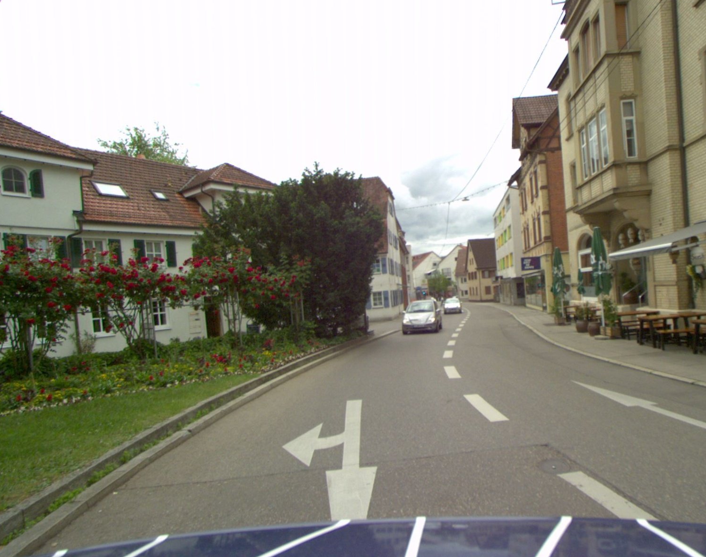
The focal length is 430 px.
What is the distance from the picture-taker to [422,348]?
14.5 m

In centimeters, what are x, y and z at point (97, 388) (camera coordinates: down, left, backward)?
(192, 427, -809)

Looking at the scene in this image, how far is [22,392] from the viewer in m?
8.35

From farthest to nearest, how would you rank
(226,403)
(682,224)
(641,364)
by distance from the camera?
(682,224) > (641,364) > (226,403)

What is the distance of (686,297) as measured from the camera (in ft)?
35.0

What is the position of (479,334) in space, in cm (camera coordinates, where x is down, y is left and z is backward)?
(247, -560, -1811)

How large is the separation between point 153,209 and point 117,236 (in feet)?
11.4

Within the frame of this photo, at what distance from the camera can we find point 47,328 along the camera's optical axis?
9571 millimetres

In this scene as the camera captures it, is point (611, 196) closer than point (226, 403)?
No

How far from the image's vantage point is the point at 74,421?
21.2 feet

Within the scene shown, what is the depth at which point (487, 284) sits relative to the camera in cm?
7027

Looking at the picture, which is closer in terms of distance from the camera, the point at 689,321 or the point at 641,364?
the point at 641,364

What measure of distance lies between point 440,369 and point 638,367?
4331mm

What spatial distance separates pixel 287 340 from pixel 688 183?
12513mm

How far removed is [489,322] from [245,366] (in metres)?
18.3

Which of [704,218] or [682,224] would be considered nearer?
[704,218]

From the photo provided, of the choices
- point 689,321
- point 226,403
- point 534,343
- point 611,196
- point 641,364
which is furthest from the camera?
point 534,343

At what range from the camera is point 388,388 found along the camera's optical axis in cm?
828

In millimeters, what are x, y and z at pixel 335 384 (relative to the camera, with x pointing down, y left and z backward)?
(2274, 310, -9251)

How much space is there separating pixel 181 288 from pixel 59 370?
10.0ft

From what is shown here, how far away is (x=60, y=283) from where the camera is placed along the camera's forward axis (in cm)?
987

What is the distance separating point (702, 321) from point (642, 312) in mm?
2390

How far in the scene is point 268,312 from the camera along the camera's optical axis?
1547cm
